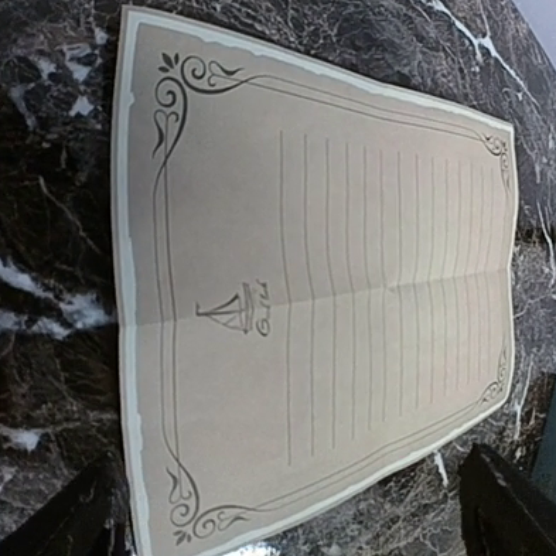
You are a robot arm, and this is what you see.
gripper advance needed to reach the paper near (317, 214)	11 cm.
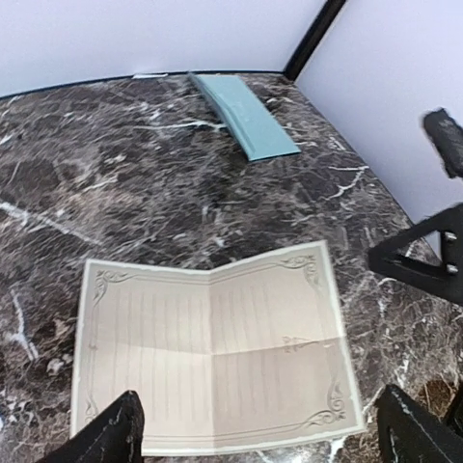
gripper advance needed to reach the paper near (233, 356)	16 cm.
